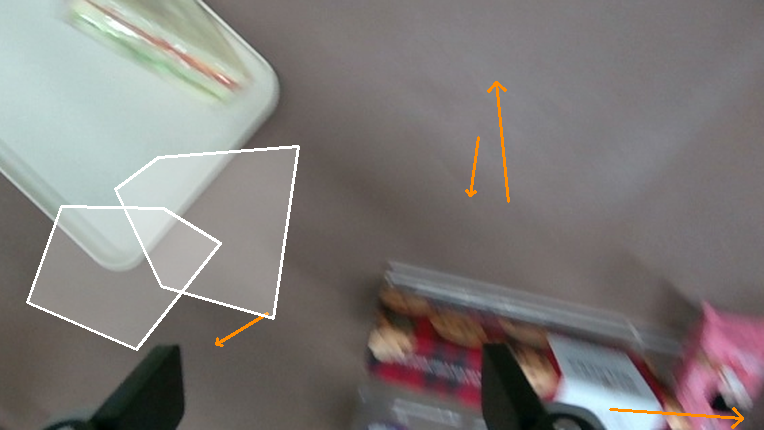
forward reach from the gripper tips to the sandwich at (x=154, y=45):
29 cm
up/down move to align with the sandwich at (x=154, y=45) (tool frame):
Up by 12 cm
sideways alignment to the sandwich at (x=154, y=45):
Left by 17 cm
